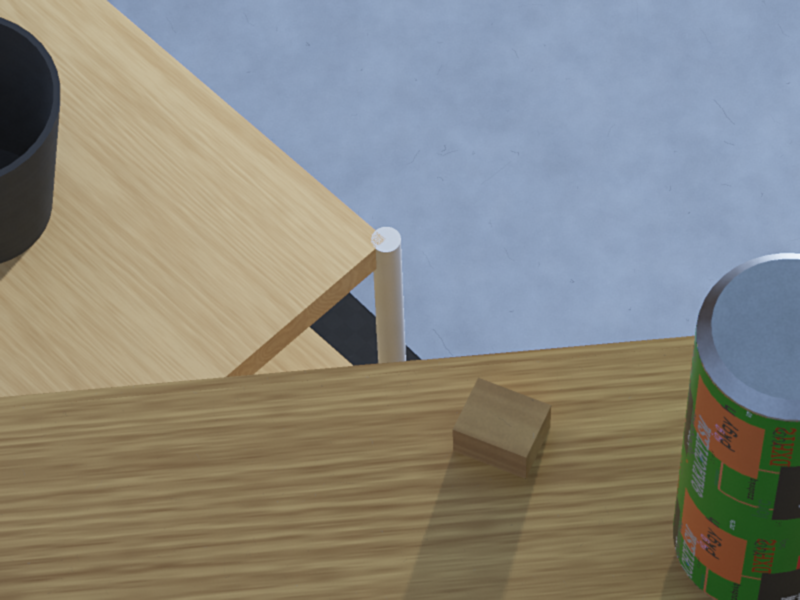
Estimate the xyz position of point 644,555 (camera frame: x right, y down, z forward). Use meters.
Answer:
(0.076, 0.080, 1.003)

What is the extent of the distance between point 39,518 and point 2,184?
0.347 metres

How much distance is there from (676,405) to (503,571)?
8.1cm

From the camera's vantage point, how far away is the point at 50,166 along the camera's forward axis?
1370mm

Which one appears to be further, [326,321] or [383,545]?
[326,321]

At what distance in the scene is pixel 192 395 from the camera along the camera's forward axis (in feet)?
3.396

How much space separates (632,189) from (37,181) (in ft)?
4.139

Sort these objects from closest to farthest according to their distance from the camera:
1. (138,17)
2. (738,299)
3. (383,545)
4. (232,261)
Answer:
(738,299)
(383,545)
(232,261)
(138,17)

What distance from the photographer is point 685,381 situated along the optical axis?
3.391 ft

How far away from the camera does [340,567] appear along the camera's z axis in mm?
1003

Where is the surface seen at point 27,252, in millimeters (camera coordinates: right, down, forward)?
(-163, -21, 1411)

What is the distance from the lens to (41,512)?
1.015 m

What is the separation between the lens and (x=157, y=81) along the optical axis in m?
1.454

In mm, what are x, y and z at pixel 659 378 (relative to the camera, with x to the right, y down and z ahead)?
(83, 25, 1034)

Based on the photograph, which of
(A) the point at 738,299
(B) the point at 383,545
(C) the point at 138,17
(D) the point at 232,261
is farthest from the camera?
(C) the point at 138,17

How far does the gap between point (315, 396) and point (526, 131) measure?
5.206 ft

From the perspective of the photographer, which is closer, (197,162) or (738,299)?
(738,299)

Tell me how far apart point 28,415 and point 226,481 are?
0.069 m

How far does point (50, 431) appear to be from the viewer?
1030 mm

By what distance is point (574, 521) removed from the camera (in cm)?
101.0

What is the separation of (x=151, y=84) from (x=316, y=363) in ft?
0.577

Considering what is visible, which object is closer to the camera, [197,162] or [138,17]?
[197,162]

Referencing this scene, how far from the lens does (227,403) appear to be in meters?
1.033
